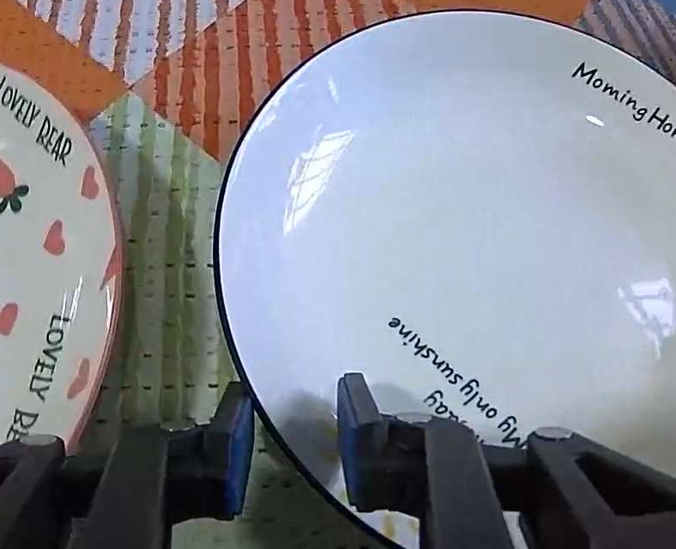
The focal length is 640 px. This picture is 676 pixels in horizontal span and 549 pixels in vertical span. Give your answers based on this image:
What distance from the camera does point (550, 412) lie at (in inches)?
7.30

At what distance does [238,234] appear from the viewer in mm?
177

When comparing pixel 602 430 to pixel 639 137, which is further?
pixel 639 137

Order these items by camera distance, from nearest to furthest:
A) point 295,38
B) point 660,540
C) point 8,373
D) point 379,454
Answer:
point 660,540
point 379,454
point 8,373
point 295,38

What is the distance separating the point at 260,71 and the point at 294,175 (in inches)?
2.81

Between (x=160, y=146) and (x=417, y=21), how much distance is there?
4.03 inches

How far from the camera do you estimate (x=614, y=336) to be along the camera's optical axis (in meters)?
0.197

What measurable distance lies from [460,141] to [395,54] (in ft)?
0.121

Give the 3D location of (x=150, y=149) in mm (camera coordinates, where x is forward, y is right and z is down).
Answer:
(224, -68, -45)

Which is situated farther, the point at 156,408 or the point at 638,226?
the point at 638,226

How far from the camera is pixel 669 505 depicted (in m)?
0.077

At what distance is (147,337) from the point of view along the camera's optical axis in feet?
0.635

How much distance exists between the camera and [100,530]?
0.071 m

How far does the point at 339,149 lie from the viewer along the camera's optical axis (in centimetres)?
20.5

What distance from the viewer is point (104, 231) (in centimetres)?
17.3

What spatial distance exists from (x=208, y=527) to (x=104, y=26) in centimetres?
20.8

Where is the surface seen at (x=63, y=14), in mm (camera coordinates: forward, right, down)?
(253, -122, -117)

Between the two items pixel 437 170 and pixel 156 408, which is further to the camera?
pixel 437 170

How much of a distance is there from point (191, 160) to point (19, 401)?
0.104 meters

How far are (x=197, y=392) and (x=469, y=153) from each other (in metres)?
0.119

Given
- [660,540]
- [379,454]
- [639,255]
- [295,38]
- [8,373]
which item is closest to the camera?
[660,540]

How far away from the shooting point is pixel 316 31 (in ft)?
0.852

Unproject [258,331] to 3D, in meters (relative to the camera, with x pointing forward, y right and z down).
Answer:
(0.166, -0.021, 0.015)
